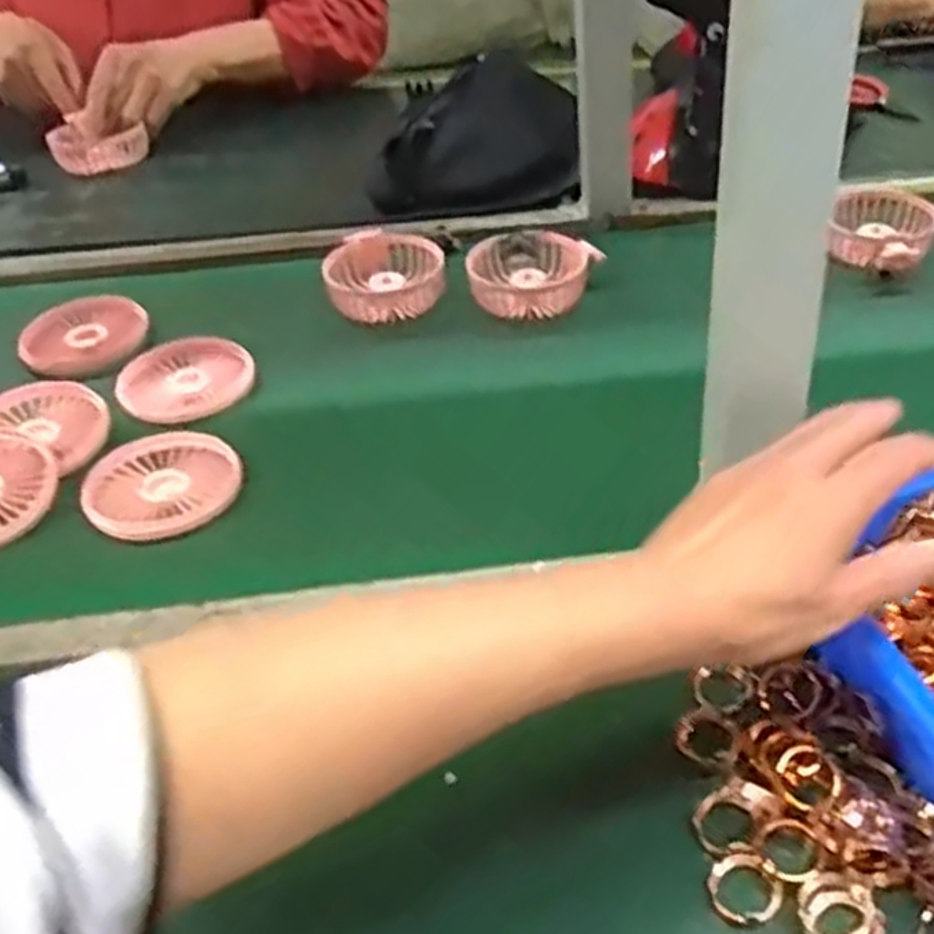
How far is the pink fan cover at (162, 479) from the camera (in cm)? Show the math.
Edge pixels: (80, 508), (243, 464)
Real span: about 10.4 cm
Span in pixels = sqrt((243 - 80)^2 + (508 - 464)^2) = 169 px
Focal length: about 1030 px
Depth = focal length * real span / span in pixels = 1030 * 10.4 / 169 = 63.4 cm
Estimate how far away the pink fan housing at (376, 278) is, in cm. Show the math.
Edge pixels: (321, 277), (446, 277)
Real span: about 9.7 cm
Span in pixels = 446 - 321 = 125 px
Depth = focal length * real span / span in pixels = 1030 * 9.7 / 125 = 79.9 cm
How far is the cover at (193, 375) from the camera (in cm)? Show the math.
Edge pixels: (115, 399), (254, 359)
Real span: about 10.0 cm
Span in pixels = sqrt((254 - 115)^2 + (399 - 359)^2) = 145 px
Depth = focal length * real span / span in pixels = 1030 * 10.0 / 145 = 71.0 cm
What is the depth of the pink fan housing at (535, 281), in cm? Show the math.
Edge pixels: (463, 260), (603, 260)
Real span: about 10.9 cm
Span in pixels = 603 - 463 = 140 px
Depth = focal length * real span / span in pixels = 1030 * 10.9 / 140 = 80.2 cm
